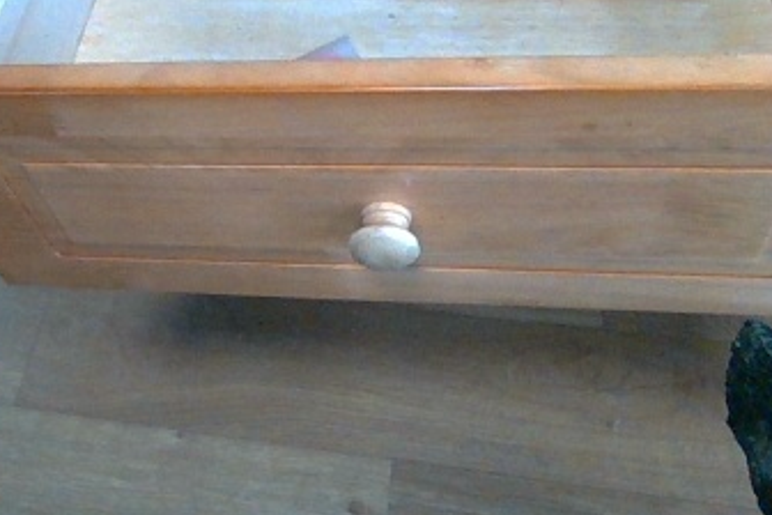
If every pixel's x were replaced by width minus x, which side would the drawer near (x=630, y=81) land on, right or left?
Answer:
left
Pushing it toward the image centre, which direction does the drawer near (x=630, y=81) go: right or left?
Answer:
left
